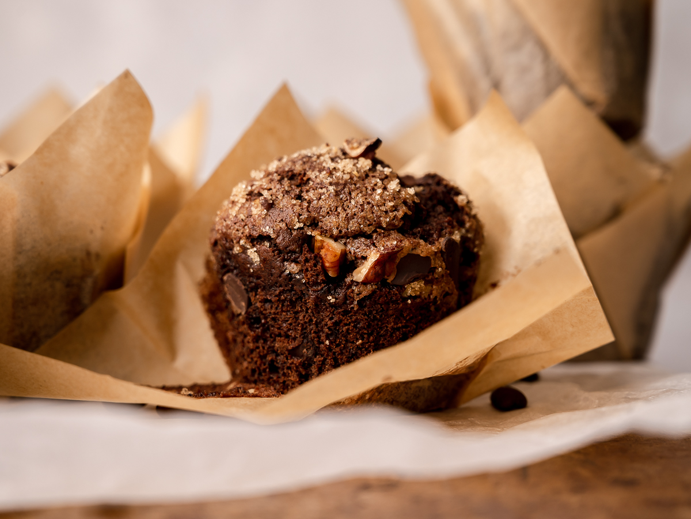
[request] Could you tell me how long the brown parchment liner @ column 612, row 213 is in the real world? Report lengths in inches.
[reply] approx. 3.8 inches
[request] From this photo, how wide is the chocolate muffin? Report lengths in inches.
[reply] approx. 2.7 inches
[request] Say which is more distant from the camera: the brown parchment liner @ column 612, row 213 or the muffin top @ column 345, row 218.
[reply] the brown parchment liner
